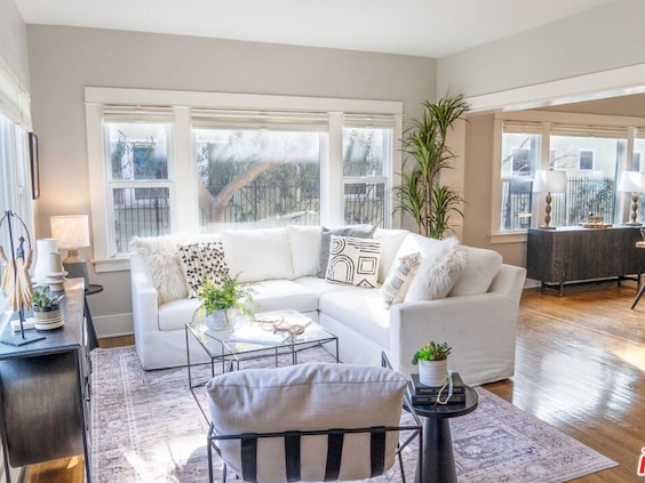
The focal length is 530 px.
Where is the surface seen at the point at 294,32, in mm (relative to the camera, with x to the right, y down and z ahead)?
(-246, -1837, 4694)

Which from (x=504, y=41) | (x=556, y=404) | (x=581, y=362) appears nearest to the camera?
(x=556, y=404)

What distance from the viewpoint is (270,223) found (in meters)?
5.33

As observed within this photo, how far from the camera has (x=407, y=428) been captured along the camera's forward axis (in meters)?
1.65

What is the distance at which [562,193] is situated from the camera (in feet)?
22.0

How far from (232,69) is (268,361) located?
8.89 feet

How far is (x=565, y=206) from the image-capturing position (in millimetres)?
6857

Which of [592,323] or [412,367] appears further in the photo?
[592,323]

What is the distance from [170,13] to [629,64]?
343cm

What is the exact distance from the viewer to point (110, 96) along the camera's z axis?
455 cm

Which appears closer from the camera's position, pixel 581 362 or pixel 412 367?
pixel 412 367

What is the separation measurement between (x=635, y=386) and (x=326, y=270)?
8.04 feet

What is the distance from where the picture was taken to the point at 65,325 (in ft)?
8.04

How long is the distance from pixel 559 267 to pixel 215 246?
4033 mm

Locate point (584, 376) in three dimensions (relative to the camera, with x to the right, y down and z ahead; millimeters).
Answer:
(1806, 928, 3656)

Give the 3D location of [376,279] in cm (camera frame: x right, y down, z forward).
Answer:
(46, 32, 448)

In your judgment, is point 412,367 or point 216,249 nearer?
point 412,367

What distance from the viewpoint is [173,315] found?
382 cm

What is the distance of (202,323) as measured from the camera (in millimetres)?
3429

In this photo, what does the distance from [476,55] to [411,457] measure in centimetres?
406

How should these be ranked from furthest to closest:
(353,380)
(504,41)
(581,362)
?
(504,41) > (581,362) > (353,380)

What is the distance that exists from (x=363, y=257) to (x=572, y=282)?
343 centimetres

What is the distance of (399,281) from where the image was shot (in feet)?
11.8
